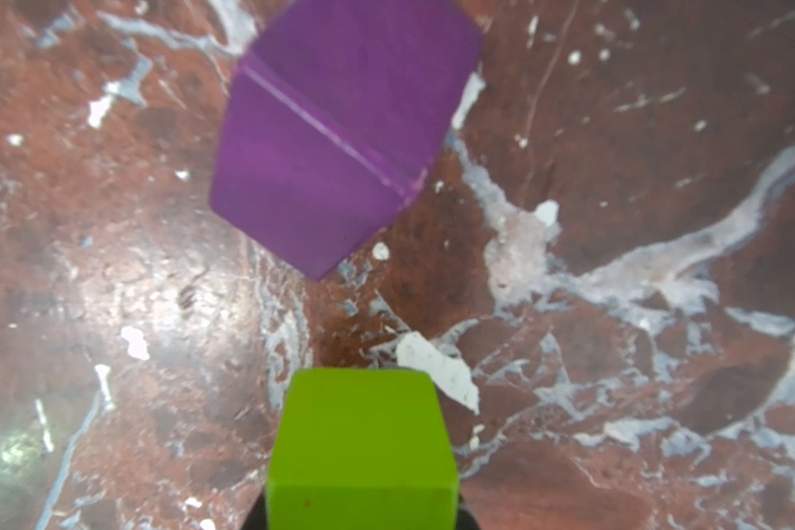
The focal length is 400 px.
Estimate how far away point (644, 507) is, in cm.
11.0
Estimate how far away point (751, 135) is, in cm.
8.2
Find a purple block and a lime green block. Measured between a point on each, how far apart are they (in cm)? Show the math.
Purple block: at (351, 77), depth ≈ 5.7 cm
Lime green block: at (362, 481), depth ≈ 6.4 cm
Gap in the image plane ≈ 5.8 cm
Depth gap = 6.4 − 5.7 = 0.7 cm
Straight-line distance = √(gap in the image plane² + depth gap²) = √(5.8² + 0.7²) = 5.8 cm
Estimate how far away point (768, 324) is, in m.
0.094
